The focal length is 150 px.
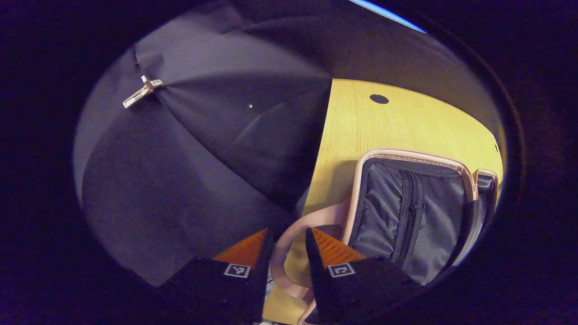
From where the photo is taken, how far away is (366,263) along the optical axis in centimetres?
5.7

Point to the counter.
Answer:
(397, 126)
